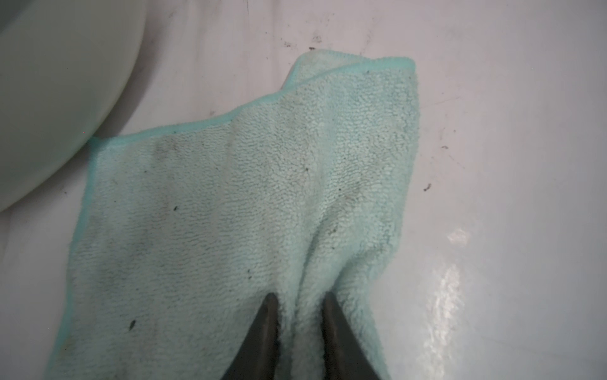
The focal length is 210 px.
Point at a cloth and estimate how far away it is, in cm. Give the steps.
Position in the image: (229, 198)
Endpoints: (80, 214), (402, 214)
Apparent span = 402 - 80 = 322 px
Actual span: about 17.6 cm
Depth = focal length * actual span / apparent span = 210 * 17.6 / 322 = 11.5 cm
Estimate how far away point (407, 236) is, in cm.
10.5
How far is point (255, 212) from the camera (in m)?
0.105
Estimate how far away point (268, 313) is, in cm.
8.0
